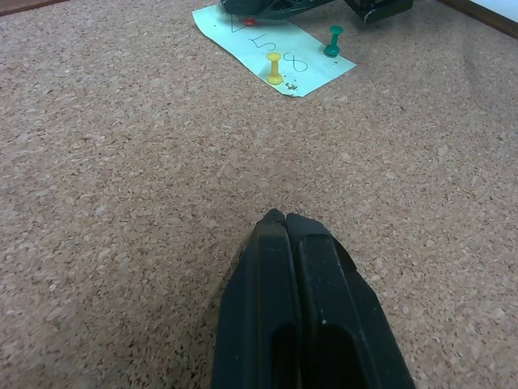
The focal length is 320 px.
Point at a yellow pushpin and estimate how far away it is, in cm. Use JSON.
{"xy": [275, 68], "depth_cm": 14.6}
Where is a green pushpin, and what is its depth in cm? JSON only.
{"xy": [333, 40], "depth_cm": 16.3}
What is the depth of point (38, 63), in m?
0.135
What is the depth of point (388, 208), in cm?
11.6
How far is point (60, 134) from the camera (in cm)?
11.5
